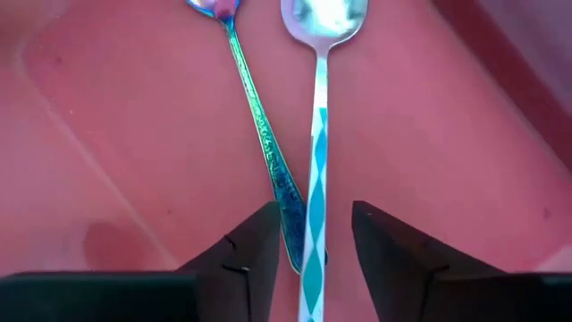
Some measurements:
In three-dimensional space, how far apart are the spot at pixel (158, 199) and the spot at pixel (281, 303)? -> Around 75 millimeters.
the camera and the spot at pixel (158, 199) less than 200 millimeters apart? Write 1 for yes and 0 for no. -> 1
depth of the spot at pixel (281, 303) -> It's roughly 132 millimeters from the lens.
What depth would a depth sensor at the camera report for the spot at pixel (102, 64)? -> That's 135 millimeters.
